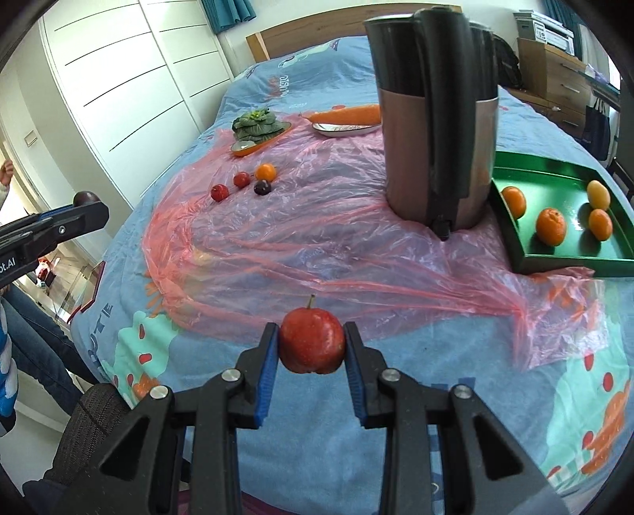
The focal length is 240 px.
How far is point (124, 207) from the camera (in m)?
0.937
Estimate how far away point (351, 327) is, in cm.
11.3
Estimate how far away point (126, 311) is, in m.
0.331
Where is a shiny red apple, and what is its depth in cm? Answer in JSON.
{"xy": [312, 347], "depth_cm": 10.0}
